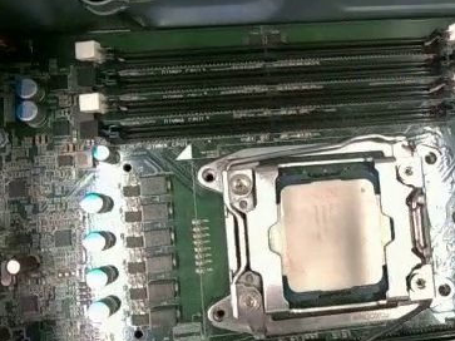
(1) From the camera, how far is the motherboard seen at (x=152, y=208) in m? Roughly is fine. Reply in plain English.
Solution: Looks like 0.19 m.
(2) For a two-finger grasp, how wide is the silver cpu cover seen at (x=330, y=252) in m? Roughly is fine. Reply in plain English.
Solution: Close to 0.08 m.
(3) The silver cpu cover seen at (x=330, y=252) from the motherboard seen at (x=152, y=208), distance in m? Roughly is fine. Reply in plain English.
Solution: 0.07 m
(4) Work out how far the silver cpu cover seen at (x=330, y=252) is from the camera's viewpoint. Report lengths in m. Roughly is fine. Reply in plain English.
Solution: Approximately 0.20 m.
